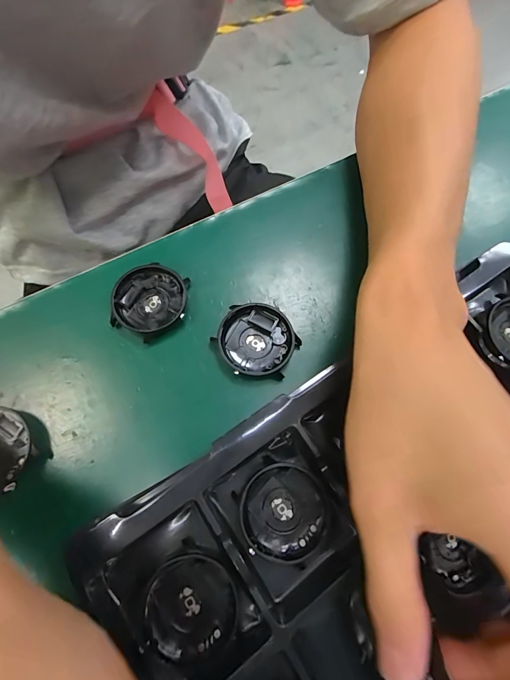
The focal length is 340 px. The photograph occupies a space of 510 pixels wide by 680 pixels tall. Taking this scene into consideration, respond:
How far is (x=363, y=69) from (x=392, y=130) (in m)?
1.654

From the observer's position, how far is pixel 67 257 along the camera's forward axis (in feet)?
1.396

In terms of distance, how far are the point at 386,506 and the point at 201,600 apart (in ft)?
0.344

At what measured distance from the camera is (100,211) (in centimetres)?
40.1

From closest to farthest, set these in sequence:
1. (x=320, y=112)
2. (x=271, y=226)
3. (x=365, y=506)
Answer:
(x=365, y=506)
(x=271, y=226)
(x=320, y=112)

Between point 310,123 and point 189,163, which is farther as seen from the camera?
point 310,123

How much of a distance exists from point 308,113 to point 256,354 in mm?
1823

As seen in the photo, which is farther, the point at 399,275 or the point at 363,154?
the point at 363,154

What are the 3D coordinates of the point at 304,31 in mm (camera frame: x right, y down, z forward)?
(227, -1431, 1591)

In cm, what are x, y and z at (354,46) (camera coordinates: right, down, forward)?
(43.4, -127.6, 149.5)

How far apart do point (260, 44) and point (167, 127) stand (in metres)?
1.689

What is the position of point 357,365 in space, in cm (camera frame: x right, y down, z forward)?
(4.5, 1.1, 15.0)

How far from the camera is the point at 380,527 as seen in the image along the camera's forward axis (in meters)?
0.125

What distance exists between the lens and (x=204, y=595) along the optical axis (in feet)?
0.538

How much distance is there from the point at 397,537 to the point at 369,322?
8.2 centimetres

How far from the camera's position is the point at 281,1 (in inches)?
62.07

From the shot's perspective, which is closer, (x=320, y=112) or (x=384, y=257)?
(x=384, y=257)

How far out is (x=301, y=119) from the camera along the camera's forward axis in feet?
5.464

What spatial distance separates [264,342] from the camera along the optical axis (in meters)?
0.212

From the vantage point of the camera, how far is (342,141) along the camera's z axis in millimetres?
1597

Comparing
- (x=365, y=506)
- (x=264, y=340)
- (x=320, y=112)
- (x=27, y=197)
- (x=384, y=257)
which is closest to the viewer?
(x=365, y=506)

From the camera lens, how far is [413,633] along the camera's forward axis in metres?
0.119

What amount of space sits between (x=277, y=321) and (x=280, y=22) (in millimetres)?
2028
